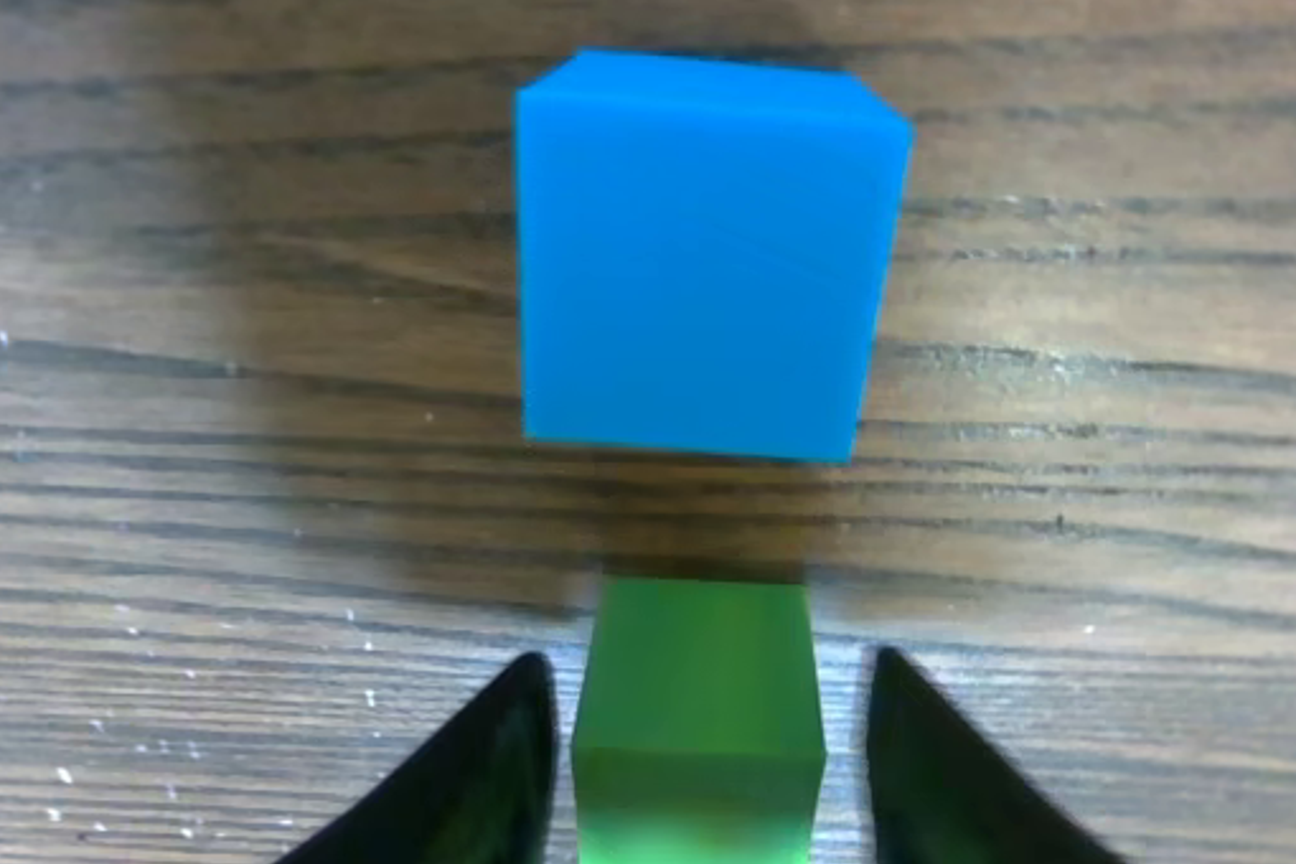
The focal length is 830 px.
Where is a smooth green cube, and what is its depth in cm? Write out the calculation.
Pixel: (700, 748)
Edge pixels: (575, 733), (822, 733)
Apparent size = 822 − 575 = 247 px
Actual size ≈ 2.5 cm
Depth = focal length × actual size ÷ apparent size = 830 × 2.5 ÷ 247 = 8.4 cm
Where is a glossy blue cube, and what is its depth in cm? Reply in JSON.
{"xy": [705, 250], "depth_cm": 6.2}
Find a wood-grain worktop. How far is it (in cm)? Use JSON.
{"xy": [1208, 560], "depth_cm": 10.3}
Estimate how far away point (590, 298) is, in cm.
6.4
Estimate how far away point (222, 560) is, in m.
0.106
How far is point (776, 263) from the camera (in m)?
0.062
